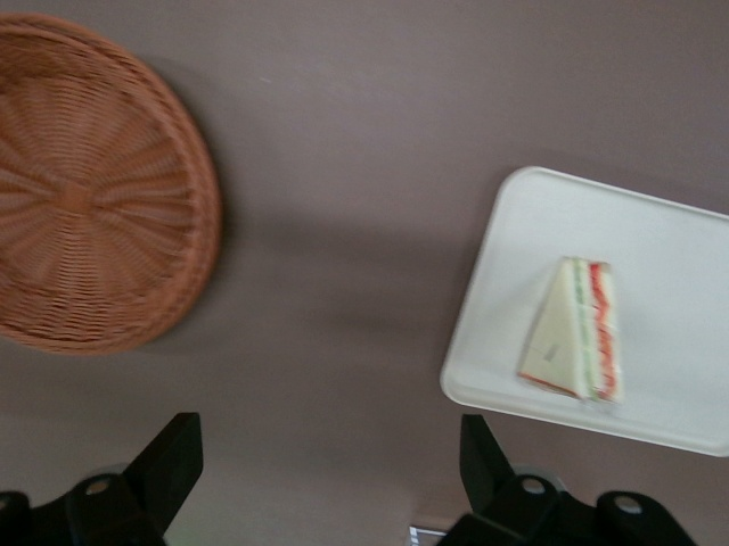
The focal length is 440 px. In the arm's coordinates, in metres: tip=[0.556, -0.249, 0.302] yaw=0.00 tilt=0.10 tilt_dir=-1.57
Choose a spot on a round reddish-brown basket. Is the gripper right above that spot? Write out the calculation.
Round reddish-brown basket: at (109, 199)
Where the gripper would land: (353, 253)
Error right in the image ~ -0.233 m
Error up in the image ~ 0.060 m
Image right, in the arm's axes = (cos(yaw), sin(yaw)) = (cos(0.00), sin(0.00)) = (1.000, 0.000)
Image up, in the arm's axes = (-sin(yaw), cos(yaw)) = (0.000, 1.000)
Move = error right * image right + error up * image up = -0.233 * (1.000, 0.000) + 0.060 * (0.000, 1.000) = (-0.233, 0.060) m
Target = tip + move = (0.556, -0.249) + (-0.233, 0.060) = (0.323, -0.189) m
Length of the move = sqrt((-0.233)**2 + 0.060**2) = 0.241 m
Lined up (within 0.02 m)? 0.241 >= 0.02, so no
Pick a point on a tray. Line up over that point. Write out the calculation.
Tray: at (664, 247)
Where the gripper would land: (353, 253)
Error right in the image ~ 0.320 m
Error up in the image ~ 0.003 m
Image right, in the arm's axes = (cos(yaw), sin(yaw)) = (cos(0.00), sin(0.00)) = (1.000, 0.000)
Image up, in the arm's axes = (-sin(yaw), cos(yaw)) = (0.000, 1.000)
Move = error right * image right + error up * image up = 0.320 * (1.000, 0.000) + 0.003 * (0.000, 1.000) = (0.320, 0.003) m
Target = tip + move = (0.556, -0.249) + (0.320, 0.003) = (0.876, -0.246) m
Length of the move = sqrt(0.320**2 + 0.003**2) = 0.320 m
Lined up already (within 0.02 m)? 0.320 >= 0.02, so no
